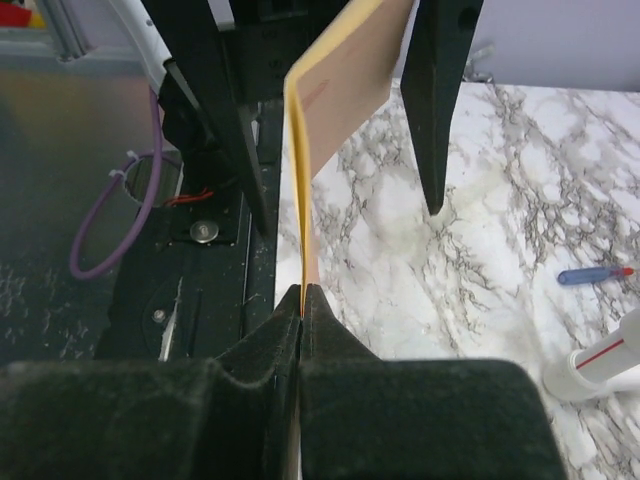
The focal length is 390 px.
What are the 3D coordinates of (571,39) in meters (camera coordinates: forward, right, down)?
(0.644, 0.413, -0.338)

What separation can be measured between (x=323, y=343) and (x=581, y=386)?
315mm

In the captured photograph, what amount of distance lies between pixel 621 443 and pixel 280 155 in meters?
0.456

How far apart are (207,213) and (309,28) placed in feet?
0.990

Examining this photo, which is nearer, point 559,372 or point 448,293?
point 559,372

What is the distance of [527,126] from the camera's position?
0.586 metres

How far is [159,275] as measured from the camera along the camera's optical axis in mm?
387

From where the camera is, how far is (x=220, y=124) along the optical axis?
0.153 m

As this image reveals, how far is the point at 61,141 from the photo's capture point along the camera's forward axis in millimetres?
489

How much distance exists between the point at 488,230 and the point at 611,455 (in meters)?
0.239

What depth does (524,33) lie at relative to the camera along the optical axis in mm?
633

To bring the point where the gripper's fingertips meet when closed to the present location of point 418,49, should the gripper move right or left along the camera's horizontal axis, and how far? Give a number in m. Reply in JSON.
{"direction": "right", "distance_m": 0.046}

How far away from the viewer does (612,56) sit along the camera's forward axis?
2.200 feet

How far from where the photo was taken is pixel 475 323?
38.5cm

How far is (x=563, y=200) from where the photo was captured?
49.7cm

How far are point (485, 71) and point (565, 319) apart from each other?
0.475 meters

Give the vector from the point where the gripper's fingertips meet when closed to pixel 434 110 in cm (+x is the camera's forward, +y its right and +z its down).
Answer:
(1.1, 5.1, -7.4)

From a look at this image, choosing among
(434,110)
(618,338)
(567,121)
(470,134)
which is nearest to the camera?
(434,110)

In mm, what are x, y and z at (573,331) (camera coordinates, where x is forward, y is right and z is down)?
(388, 250, 89)

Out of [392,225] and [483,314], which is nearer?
[483,314]

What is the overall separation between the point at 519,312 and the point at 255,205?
33.2cm

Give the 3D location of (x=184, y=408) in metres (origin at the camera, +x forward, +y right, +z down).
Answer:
(0.032, -0.011, 0.014)

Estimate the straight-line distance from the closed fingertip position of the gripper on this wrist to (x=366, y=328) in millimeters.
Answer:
238

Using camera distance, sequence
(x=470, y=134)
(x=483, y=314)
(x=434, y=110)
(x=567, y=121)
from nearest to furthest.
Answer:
1. (x=434, y=110)
2. (x=483, y=314)
3. (x=470, y=134)
4. (x=567, y=121)

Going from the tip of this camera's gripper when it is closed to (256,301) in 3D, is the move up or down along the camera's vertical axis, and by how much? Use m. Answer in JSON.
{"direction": "down", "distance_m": 0.038}

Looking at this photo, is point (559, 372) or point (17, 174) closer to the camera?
point (559, 372)

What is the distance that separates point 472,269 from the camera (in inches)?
16.69
